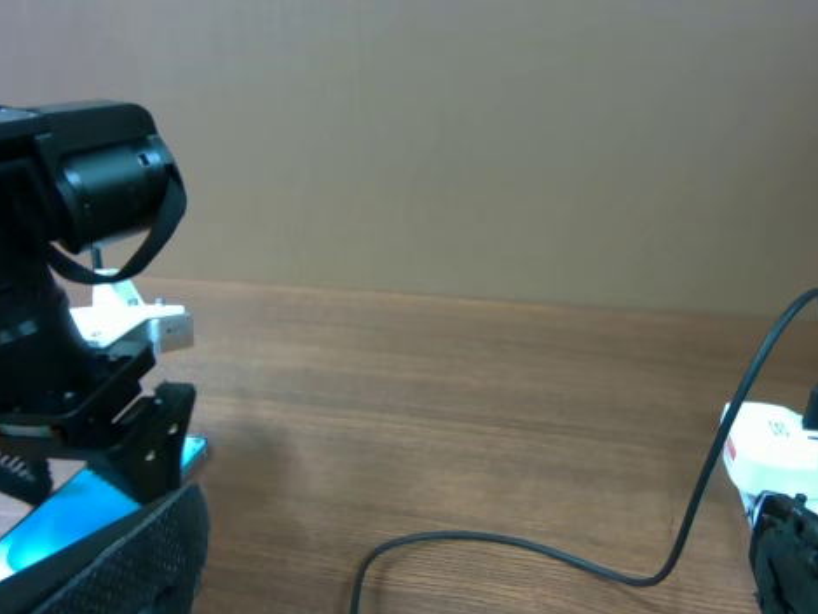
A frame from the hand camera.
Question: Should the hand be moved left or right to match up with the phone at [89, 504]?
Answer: Left

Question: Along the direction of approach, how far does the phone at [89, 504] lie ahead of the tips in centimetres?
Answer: Approx. 18.8 cm

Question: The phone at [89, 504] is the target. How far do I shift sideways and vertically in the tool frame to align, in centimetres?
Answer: Left: 23.9 cm, down: 17.7 cm

